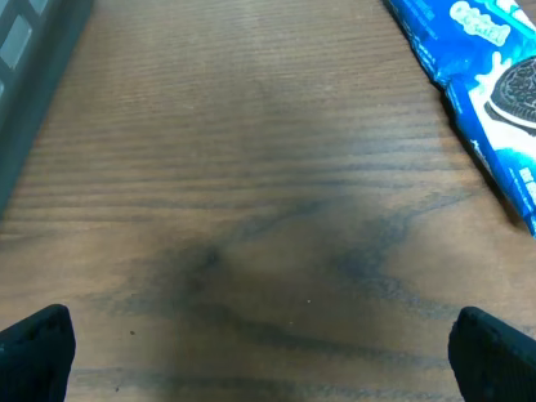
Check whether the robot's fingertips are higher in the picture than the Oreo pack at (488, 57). No
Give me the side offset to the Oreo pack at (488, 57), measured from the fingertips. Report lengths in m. Right by 0.11 m
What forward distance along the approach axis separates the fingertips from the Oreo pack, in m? Approximately 0.13 m
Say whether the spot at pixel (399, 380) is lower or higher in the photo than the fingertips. Lower
